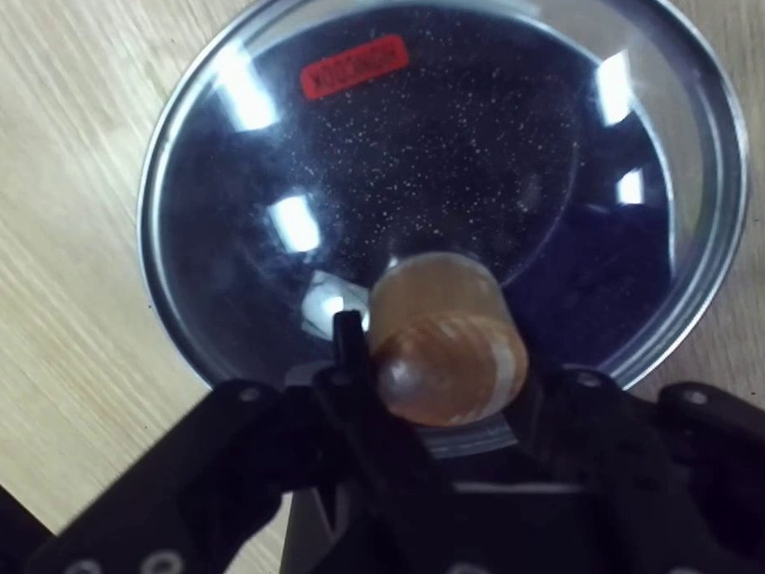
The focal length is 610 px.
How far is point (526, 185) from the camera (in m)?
0.180
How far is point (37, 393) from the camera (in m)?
0.360
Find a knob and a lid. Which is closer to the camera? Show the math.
Knob: at (446, 343), depth ≈ 14.0 cm
Lid: at (454, 144), depth ≈ 17.5 cm
Comparison: 14.0 < 17.5
Closer to the camera: knob
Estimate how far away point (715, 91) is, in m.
0.165
